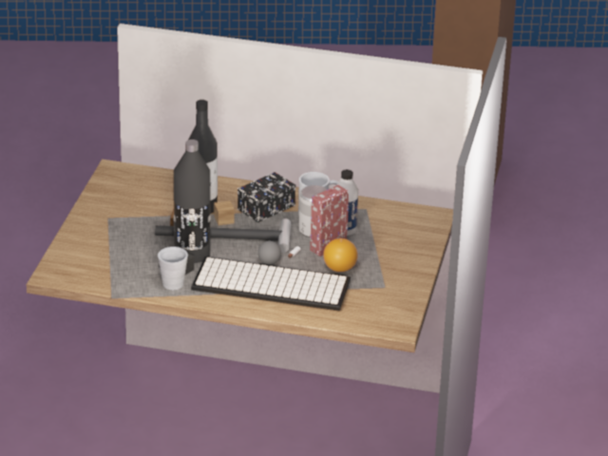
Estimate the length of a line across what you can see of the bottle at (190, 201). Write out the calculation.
Actual size ~ 8.5 cm
Opposite edges: (174, 201), (210, 201)
Size in pixels = 210 - 174 = 36 px
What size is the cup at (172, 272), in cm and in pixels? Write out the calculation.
Actual size ~ 9.9 cm
Opposite edges: (172, 247), (172, 289)
Size in pixels = 289 - 247 = 42 px
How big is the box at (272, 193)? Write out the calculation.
Actual size ~ 15.4 cm
Opposite edges: (238, 209), (294, 184)
Size in pixels = sqrt((294 - 238)**2 + (209 - 184)**2) = 61 px
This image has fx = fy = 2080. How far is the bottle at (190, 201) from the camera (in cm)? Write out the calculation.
Distance = focal length * actual size / size in pixels = 2080 * 8.5 / 36 = 491.1 cm
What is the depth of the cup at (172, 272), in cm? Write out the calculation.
Distance = focal length * actual size / size in pixels = 2080 * 9.9 / 42 = 490.3 cm
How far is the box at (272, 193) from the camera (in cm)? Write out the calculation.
Distance = focal length * actual size / size in pixels = 2080 * 15.4 / 61 = 525.1 cm
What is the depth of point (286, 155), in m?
5.50
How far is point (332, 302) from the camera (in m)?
4.85
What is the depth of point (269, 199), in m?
5.15
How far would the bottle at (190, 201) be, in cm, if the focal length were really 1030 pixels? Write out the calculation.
Distance = focal length * actual size / size in pixels = 1030 * 8.5 / 36 = 243.2 cm
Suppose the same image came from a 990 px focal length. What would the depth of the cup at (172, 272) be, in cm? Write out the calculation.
Distance = focal length * actual size / size in pixels = 990 * 9.9 / 42 = 233.4 cm
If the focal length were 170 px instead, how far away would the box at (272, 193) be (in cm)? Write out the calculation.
Distance = focal length * actual size / size in pixels = 170 * 15.4 / 61 = 42.9 cm
